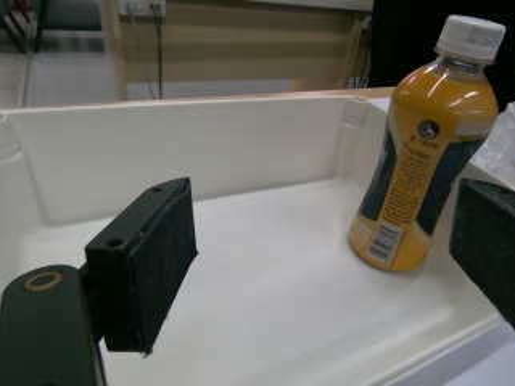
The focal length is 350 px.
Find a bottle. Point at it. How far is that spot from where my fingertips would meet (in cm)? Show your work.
Where the fingertips would meet: at (319, 199), depth ≈ 11.2 cm
Bottle: at (422, 153), depth ≈ 20.3 cm
Forward = object depth - fingertip depth = 20.3 - 11.2 = 9.1 cm
Right of the fingertips ≈ 6.8 cm
Down from the fingertips ≈ -2.5 cm
Total distance = sqrt(forward^2 + right^2 + down^2) = sqrt(9.1^2 + 6.8^2 + (-2.5)^2) = 11.6 cm
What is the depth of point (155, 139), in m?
0.257
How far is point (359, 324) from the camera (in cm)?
21.5
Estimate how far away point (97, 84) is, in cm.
224.5
